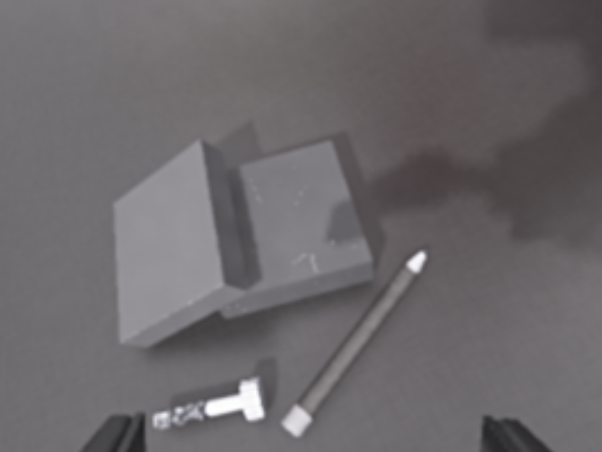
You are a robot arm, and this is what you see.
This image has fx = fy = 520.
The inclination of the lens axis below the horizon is 60 degrees.
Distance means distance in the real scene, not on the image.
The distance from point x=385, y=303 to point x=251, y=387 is 3.1 in.
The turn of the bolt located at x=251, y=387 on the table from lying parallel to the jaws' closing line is 11 degrees.
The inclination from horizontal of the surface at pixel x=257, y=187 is 0 degrees.
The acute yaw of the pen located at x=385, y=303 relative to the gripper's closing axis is 50 degrees.
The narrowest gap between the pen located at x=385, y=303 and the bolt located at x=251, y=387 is 0.3 in.
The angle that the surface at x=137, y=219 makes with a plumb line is 63 degrees.
